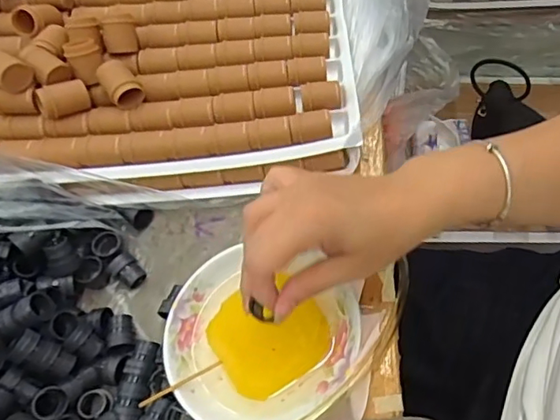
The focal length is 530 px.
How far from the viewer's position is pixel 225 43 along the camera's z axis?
47.7 cm

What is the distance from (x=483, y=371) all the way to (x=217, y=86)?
34.4cm

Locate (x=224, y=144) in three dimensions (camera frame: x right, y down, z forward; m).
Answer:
(-0.041, -0.056, 0.443)

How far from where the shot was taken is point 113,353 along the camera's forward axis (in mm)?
417

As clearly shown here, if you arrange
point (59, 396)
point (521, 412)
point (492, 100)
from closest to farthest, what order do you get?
point (521, 412) < point (59, 396) < point (492, 100)

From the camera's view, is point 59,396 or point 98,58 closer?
point 59,396

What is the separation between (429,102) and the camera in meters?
0.699

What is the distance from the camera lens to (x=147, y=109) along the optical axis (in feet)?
1.521

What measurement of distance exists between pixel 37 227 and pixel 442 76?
2.055 ft

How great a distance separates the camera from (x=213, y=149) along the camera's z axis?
1.464ft

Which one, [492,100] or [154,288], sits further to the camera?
[492,100]

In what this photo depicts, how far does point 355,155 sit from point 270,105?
84 mm

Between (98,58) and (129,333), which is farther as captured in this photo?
(98,58)

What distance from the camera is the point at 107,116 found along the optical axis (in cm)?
46.4

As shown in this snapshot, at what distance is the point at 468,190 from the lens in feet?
1.077

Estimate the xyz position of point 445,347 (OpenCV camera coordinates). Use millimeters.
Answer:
(155, 126, 480)

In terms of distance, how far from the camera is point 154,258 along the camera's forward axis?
45.8 cm

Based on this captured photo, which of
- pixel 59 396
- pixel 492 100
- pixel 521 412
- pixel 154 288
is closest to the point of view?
pixel 521 412

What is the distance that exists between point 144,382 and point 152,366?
0.037 ft

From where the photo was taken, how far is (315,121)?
432 millimetres

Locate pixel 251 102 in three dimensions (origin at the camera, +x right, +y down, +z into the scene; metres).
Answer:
(-0.021, -0.093, 0.451)

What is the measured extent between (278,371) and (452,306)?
0.190m

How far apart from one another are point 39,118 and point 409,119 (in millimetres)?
436
